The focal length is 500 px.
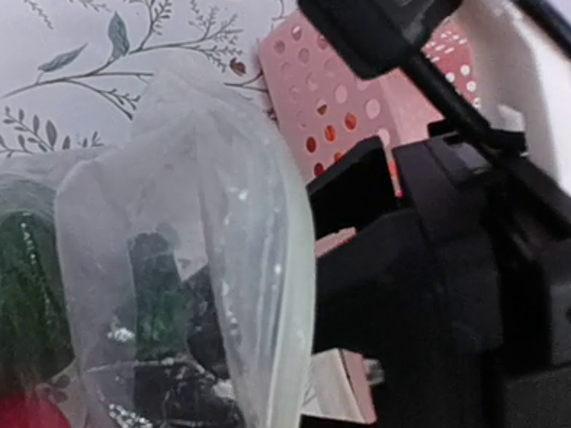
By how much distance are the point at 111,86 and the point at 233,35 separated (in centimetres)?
9.1

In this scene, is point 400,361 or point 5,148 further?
point 5,148

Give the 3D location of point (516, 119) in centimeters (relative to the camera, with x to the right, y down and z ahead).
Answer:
(4.7, -1.9, 9.1)

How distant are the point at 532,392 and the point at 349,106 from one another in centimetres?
18.9

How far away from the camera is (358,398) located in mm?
251

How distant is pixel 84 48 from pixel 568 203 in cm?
21.7

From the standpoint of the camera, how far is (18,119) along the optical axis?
187 millimetres

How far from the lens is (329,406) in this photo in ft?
0.796

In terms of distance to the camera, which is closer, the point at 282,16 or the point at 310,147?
the point at 310,147

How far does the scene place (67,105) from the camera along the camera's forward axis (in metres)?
0.204

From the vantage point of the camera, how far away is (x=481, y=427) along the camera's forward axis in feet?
0.263

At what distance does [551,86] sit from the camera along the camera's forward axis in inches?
3.03

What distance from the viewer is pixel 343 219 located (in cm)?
14.1

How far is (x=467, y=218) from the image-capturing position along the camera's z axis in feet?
0.260

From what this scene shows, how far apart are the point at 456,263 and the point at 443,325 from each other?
0.033 feet

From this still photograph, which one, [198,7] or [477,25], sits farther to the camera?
[198,7]

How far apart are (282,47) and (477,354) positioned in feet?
0.751

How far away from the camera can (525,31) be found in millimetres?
75

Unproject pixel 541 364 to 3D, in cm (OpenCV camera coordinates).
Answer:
(3.9, 2.3, 6.7)

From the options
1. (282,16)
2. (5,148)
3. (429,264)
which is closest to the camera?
(429,264)

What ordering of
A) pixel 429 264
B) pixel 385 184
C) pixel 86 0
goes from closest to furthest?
pixel 429 264 < pixel 385 184 < pixel 86 0

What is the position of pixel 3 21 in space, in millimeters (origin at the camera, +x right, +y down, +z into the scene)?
(-130, -89, 192)
